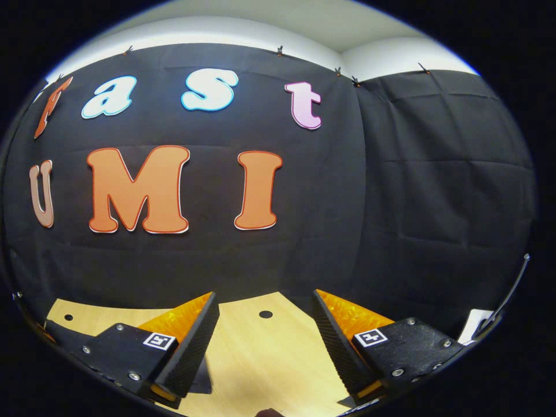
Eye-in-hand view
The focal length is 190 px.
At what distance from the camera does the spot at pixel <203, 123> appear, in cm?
around 48.8cm

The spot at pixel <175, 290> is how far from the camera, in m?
around 0.528m

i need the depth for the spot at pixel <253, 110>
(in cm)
around 56.4cm

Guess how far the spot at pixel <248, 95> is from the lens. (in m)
around 0.544m

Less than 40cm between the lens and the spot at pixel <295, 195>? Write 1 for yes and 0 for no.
0

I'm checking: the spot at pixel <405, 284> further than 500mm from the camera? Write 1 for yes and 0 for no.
1

